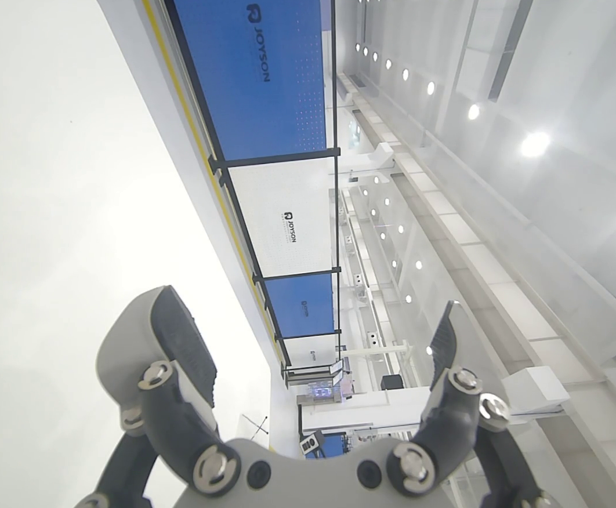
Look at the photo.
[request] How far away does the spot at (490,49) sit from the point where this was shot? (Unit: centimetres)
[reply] 422.7
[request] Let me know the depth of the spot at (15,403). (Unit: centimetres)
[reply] 16.6
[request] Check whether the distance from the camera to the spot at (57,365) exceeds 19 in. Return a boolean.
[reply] false
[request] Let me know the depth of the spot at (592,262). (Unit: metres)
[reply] 3.010
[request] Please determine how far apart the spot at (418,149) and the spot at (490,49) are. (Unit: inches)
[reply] 78.7
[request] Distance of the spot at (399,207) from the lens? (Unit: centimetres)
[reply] 641.1
